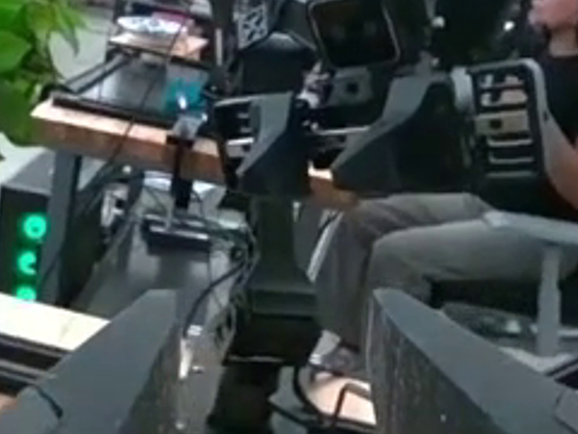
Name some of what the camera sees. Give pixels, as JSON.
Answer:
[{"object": "person", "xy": [557, 133]}]

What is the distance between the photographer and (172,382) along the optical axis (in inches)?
3.55

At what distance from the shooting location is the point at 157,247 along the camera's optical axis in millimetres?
2824

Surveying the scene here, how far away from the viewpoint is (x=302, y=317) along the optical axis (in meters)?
0.700

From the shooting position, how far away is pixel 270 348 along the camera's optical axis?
0.712m

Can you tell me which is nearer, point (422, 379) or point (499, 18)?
point (422, 379)

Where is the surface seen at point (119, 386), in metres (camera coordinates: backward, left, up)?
(-0.073, 0.016, -0.016)

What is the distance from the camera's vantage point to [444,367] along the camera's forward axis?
0.081 metres

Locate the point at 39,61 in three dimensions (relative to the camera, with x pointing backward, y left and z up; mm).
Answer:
(-491, 162, 101)

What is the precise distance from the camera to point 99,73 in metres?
2.258

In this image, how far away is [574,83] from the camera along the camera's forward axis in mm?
2008

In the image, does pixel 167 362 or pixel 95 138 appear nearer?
pixel 167 362

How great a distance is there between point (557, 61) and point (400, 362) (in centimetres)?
209.8

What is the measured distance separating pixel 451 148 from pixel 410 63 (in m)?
0.061

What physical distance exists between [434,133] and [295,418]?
1.444 feet

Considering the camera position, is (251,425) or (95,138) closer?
(251,425)

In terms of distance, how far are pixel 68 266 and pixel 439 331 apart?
89.04 inches

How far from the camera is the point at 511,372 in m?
0.081
